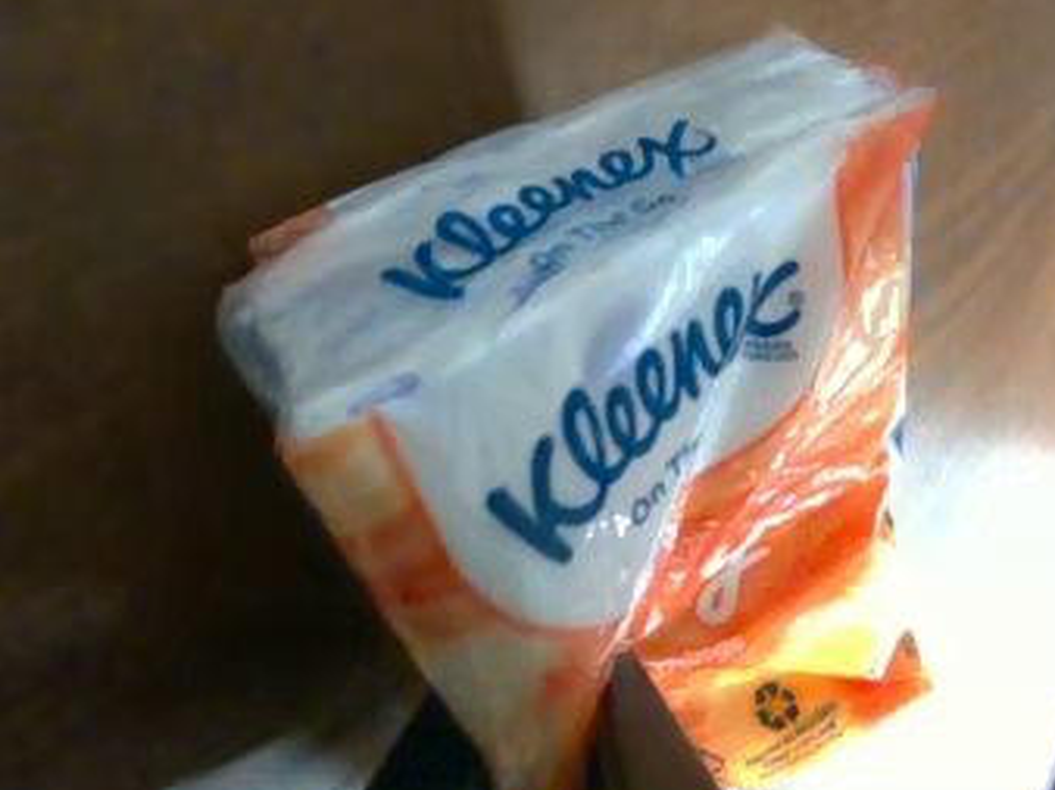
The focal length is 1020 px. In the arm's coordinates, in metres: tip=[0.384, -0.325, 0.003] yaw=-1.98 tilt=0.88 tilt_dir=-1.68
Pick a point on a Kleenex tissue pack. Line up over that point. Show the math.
Kleenex tissue pack: pixel (622, 413)
Going straight down, the gripper lands at: (438, 658)
Offset right in the image: about -0.003 m
Offset up in the image: about 0.032 m
Image right, in the arm's axes = (cos(yaw), sin(yaw)) = (cos(-1.98), sin(-1.98)) = (-0.398, -0.917)
Image up, in the arm's axes = (-sin(yaw), cos(yaw)) = (0.917, -0.398)
Move = offset right * image right + offset up * image up = -0.003 * (-0.398, -0.917) + 0.032 * (0.917, -0.398) = (0.031, -0.010) m
Target = tip + move = (0.384, -0.325) + (0.031, -0.010) = (0.415, -0.335) m
Distance to move = sqrt(0.031^2 + (-0.010)^2) = 0.033 m
Lined up before the move (within 0.02 m)? 0.033 >= 0.02, so no
